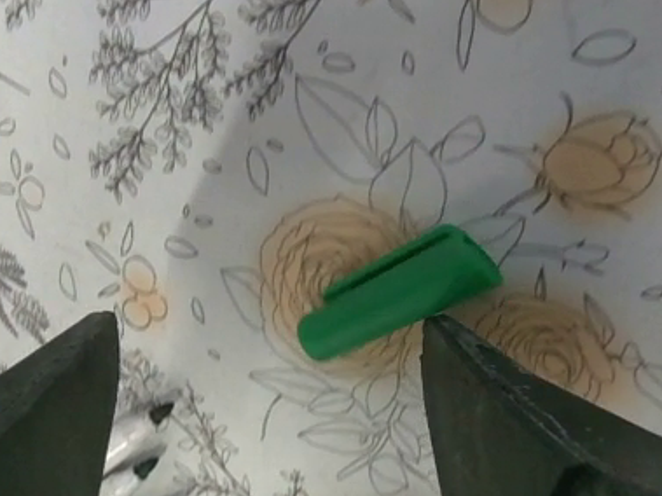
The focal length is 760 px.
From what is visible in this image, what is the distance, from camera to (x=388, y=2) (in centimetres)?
14.5

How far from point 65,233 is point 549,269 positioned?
0.115m

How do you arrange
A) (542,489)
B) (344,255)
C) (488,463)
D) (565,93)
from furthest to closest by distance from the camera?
(344,255) → (565,93) → (488,463) → (542,489)

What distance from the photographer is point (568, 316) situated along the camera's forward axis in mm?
145

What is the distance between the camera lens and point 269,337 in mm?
170

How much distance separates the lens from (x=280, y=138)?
0.521 feet

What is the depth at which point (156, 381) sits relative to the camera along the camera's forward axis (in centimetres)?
18.5

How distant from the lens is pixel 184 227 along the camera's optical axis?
0.565 feet

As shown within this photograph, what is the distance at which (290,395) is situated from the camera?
0.171 meters

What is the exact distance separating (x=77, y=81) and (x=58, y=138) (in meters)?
0.016

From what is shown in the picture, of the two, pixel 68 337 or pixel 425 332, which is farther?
pixel 425 332

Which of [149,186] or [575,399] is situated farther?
[149,186]

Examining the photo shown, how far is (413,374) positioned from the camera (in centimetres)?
15.9

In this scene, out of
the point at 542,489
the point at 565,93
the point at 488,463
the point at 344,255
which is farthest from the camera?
the point at 344,255

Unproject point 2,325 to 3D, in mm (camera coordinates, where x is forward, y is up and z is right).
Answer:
(201, -21, -90)

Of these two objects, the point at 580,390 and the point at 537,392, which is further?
the point at 580,390

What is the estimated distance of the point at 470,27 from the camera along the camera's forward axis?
0.460 ft

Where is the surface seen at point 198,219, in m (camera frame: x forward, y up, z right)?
(0.170, 0.007, -0.030)

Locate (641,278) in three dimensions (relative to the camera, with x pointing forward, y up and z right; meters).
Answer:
(0.139, -0.005, 0.055)

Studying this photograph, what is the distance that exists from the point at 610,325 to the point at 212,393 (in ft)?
0.294

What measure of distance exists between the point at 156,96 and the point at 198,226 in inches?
1.20

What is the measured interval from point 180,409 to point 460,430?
88mm
